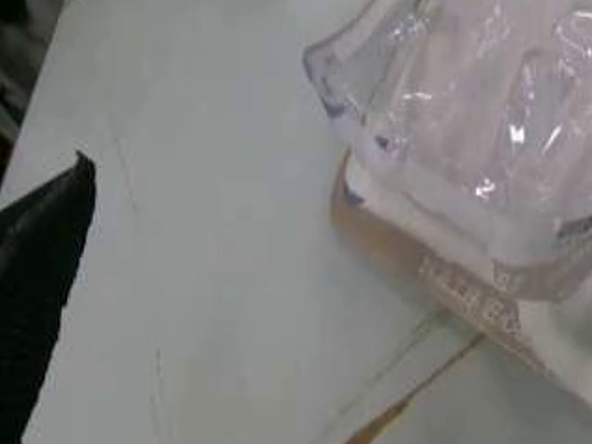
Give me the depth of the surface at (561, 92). 141 millimetres
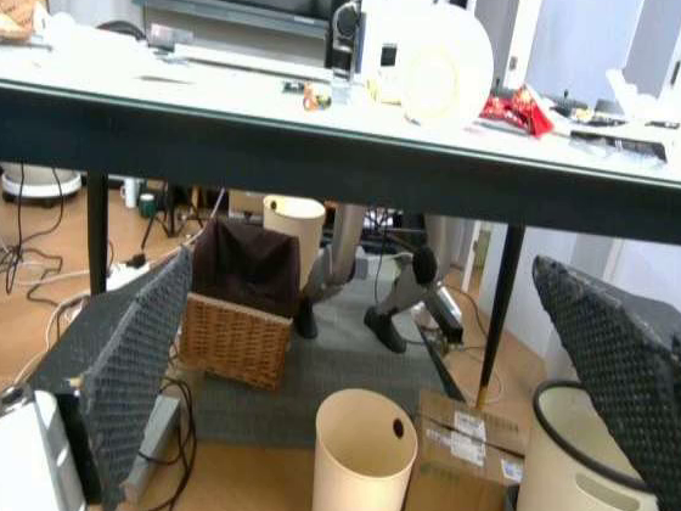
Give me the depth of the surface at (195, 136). 281 millimetres
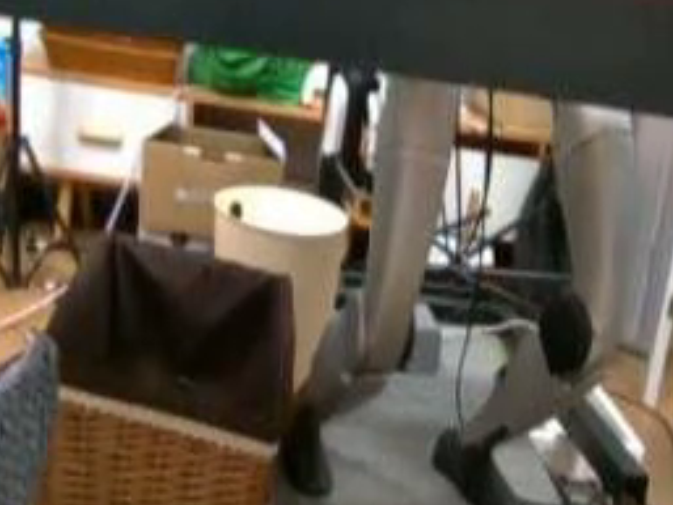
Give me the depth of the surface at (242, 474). 1069 millimetres
